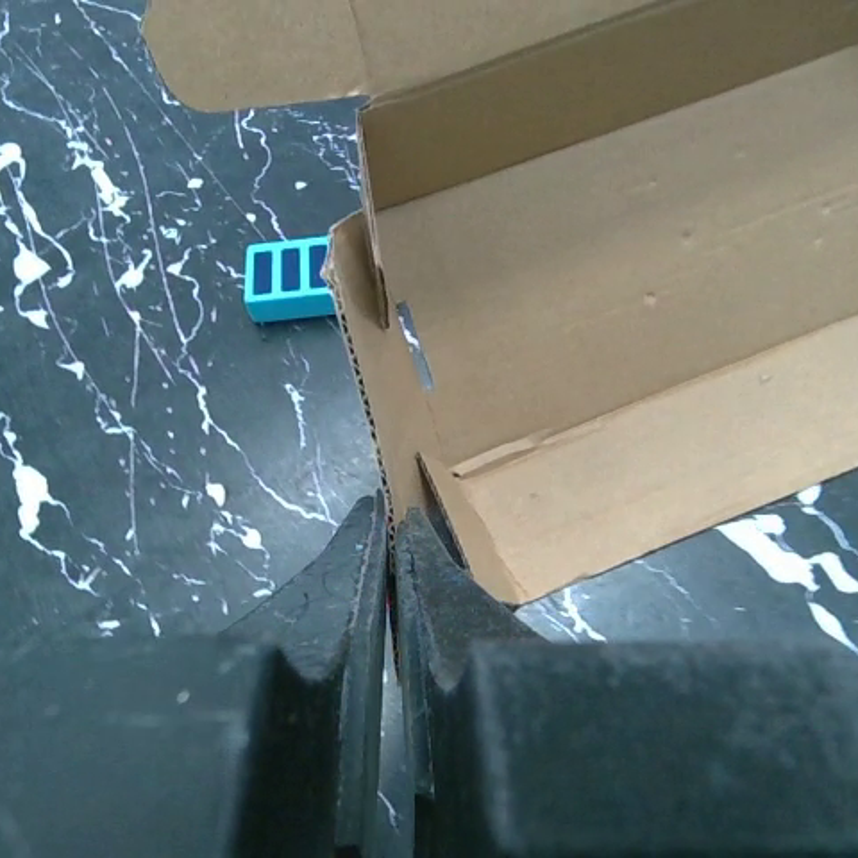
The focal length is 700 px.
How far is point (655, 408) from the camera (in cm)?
23.6
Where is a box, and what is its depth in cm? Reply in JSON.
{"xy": [669, 236], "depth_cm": 21.9}
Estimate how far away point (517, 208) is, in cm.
20.6
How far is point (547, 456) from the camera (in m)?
0.232
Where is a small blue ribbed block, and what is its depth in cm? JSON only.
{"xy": [288, 290], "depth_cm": 26.4}
